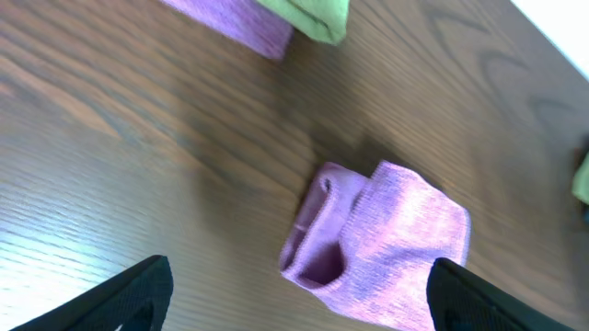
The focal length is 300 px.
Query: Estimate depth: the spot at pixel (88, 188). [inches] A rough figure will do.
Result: Approx. 7 inches.
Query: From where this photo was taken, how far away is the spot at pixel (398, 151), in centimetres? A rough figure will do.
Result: Approx. 29 centimetres.
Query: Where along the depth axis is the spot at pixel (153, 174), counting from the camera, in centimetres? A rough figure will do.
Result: Approx. 20 centimetres.
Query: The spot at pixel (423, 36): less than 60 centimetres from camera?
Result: Yep.
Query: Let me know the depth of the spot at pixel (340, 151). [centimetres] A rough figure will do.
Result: Approx. 26 centimetres.
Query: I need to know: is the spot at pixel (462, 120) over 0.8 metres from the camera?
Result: Nope.
